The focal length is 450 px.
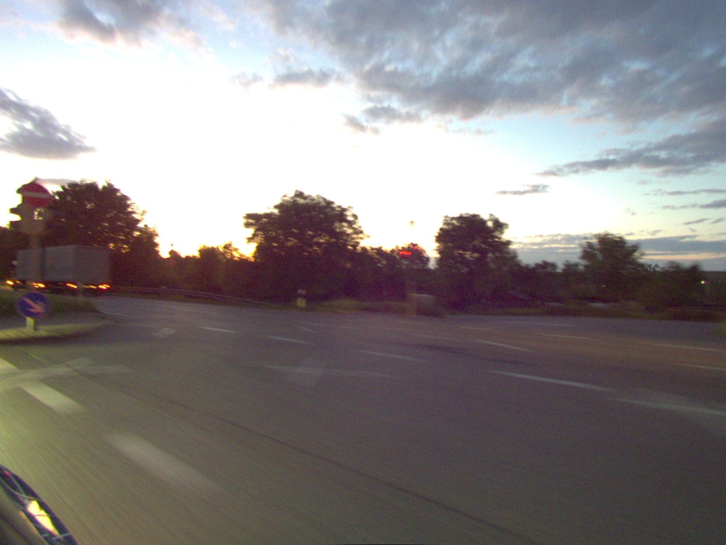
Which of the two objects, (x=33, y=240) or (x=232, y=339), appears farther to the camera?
(x=33, y=240)

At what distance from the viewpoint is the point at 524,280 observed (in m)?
70.2

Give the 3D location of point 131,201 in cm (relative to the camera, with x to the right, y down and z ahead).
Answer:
(-2656, -796, 5348)

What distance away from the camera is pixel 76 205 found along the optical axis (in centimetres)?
5207

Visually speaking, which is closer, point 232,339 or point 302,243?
point 232,339

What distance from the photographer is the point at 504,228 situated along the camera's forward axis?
59003mm

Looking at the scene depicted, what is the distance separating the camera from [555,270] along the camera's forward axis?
66223 millimetres

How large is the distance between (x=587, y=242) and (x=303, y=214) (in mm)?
48914

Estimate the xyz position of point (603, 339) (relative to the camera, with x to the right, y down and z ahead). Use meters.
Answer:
(6.87, 1.86, 12.62)

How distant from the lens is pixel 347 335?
11928mm

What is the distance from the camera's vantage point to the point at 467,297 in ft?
203

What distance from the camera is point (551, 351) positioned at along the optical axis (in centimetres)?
988

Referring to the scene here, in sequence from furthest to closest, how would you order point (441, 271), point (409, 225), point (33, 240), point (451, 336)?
point (33, 240) > point (441, 271) > point (409, 225) > point (451, 336)

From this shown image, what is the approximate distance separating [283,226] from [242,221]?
295 cm

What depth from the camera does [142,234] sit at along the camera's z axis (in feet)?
175

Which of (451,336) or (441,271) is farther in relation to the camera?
(441,271)

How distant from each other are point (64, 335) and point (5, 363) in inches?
106

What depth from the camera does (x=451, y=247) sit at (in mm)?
58957

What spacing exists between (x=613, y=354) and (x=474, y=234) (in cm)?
5042

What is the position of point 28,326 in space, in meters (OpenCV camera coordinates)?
(-9.31, 1.45, 13.08)

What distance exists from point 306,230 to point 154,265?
3962cm

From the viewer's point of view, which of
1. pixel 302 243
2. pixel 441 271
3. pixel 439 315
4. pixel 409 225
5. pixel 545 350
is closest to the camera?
pixel 545 350

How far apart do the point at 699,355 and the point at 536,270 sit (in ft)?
194
